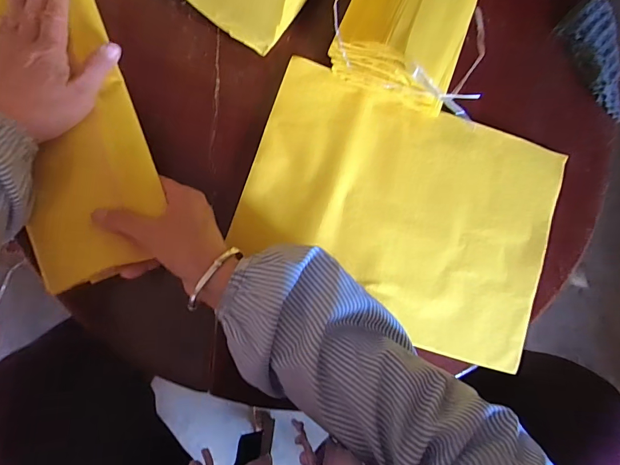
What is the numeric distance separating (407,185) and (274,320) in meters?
0.232

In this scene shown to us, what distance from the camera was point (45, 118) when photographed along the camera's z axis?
12.39 inches

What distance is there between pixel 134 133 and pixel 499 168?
0.400m

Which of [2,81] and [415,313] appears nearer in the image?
[2,81]

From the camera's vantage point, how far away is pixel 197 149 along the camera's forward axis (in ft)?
1.390

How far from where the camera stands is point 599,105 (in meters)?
0.495

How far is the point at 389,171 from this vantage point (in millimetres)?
439

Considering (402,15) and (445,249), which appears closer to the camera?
(402,15)

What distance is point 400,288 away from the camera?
428 millimetres

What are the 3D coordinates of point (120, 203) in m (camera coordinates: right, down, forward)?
(-0.166, -0.026, 0.342)

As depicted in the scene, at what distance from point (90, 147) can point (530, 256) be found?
1.565 ft

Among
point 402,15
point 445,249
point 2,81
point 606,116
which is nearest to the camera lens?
point 2,81

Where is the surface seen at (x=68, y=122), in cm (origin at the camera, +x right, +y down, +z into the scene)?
(-20.7, -9.4, 33.3)

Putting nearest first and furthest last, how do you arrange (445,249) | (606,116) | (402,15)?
(402,15) < (445,249) < (606,116)

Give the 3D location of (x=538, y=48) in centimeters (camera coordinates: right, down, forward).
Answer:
(28.2, -22.7, 48.2)

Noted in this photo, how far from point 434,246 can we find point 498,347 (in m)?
0.137

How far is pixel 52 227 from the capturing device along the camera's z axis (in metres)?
0.335

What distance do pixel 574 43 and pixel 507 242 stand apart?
269mm

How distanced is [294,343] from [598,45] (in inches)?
20.88

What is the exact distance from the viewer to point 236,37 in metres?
0.436

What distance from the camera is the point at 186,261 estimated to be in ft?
1.056

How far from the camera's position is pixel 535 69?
1.565 feet

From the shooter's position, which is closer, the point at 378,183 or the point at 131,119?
the point at 131,119
